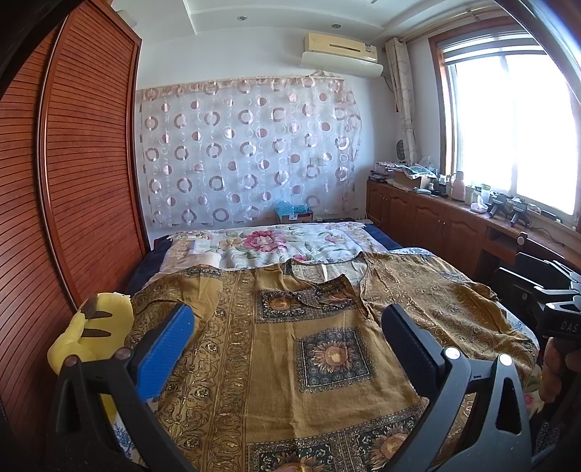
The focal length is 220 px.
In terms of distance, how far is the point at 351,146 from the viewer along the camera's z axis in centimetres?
209.6

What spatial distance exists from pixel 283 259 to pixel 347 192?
146.9cm

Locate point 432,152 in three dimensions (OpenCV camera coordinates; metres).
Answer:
(1.379, -0.850, 1.695)

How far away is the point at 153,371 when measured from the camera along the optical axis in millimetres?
61

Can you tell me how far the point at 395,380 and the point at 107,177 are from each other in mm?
1224

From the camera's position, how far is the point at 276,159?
2.047 meters

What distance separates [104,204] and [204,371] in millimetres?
950

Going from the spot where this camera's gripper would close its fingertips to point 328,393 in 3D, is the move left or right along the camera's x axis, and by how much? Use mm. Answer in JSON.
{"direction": "right", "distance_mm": 46}

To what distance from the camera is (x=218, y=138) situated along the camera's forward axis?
6.089 ft

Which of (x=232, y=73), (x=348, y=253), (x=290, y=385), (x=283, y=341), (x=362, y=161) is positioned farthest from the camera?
(x=362, y=161)

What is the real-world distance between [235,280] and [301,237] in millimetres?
972

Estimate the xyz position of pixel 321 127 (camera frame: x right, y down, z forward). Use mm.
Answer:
(320, -1117, 1988)

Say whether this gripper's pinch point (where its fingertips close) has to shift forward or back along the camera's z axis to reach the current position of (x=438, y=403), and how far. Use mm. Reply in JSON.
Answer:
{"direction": "back", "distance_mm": 92}

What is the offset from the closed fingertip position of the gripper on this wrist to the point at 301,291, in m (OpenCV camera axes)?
(0.023, 0.059, 0.279)

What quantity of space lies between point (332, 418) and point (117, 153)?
1.307 m

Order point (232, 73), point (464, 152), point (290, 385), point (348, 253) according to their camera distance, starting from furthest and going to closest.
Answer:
point (232, 73)
point (464, 152)
point (348, 253)
point (290, 385)

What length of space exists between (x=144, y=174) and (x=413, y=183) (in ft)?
8.174

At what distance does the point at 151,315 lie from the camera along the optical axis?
289mm

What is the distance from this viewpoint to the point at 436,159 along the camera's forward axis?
5.483ft

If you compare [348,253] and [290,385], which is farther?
[348,253]

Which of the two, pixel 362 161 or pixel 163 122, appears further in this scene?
pixel 362 161

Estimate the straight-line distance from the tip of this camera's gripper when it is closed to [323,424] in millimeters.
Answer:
166

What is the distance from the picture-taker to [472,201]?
1220 mm

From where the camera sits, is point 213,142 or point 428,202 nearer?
point 428,202

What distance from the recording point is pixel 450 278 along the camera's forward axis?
0.390 meters

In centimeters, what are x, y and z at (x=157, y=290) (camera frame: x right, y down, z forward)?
(-24.1, 9.1, 35.2)

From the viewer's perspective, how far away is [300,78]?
5.807 ft
